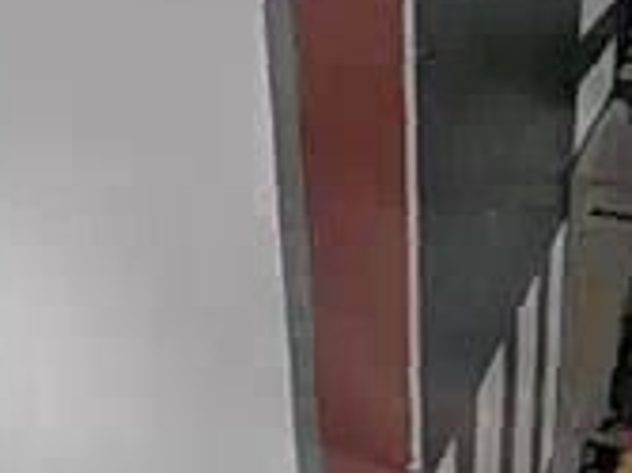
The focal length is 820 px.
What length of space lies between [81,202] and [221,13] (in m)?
0.15

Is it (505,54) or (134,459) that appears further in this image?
(505,54)

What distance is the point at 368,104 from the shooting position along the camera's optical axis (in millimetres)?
2783

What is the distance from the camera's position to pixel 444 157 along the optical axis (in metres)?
3.61

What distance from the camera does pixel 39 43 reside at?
1.115 ft

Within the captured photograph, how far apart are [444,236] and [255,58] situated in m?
3.32

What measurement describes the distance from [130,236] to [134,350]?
2.46 inches

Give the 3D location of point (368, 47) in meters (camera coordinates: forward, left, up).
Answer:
(2.715, -0.174, 0.637)

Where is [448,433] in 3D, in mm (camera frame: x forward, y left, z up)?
(4249, -649, -969)

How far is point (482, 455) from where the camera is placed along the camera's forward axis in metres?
4.96

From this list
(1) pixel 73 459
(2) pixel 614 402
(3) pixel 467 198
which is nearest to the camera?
(1) pixel 73 459

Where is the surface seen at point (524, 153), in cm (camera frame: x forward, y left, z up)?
(500.5, -124.7, 51.3)

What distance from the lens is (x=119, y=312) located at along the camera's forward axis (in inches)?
16.58

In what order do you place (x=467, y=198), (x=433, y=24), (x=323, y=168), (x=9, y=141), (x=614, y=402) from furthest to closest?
(x=614, y=402), (x=467, y=198), (x=433, y=24), (x=323, y=168), (x=9, y=141)

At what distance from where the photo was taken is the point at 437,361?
3.92m

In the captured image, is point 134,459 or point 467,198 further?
point 467,198

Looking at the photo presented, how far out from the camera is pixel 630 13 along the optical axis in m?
8.59

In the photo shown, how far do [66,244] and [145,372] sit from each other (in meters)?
0.10

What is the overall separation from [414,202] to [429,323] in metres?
0.66

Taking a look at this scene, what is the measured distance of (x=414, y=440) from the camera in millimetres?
3760

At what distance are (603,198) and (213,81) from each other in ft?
25.20

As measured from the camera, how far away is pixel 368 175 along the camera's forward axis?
9.425 ft

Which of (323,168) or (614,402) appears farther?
(614,402)
